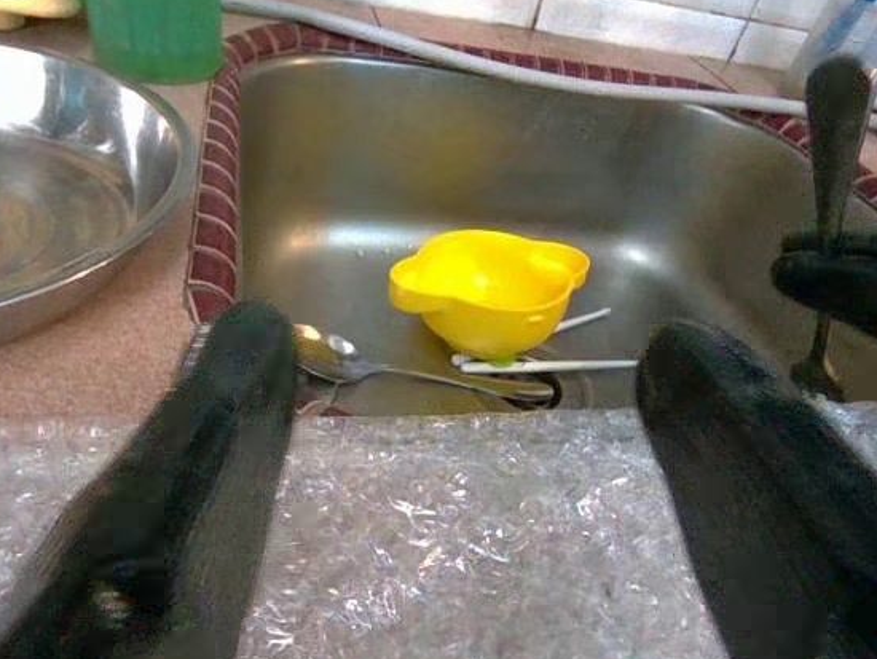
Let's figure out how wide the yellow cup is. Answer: 11.6 cm.
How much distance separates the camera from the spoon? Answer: 40.6 cm.
